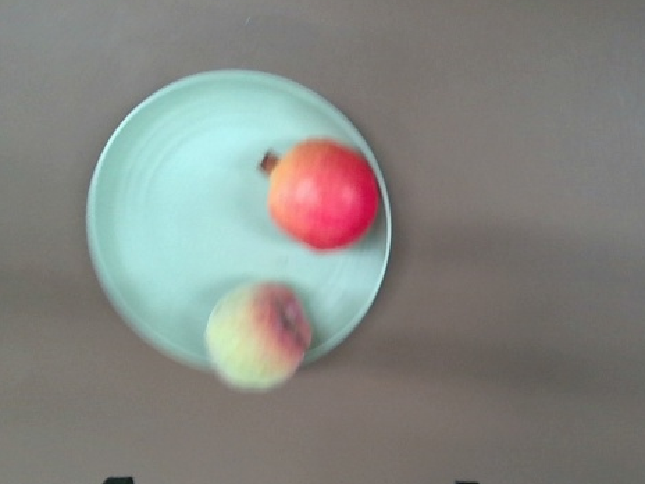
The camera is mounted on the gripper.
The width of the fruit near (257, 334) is 3 in.
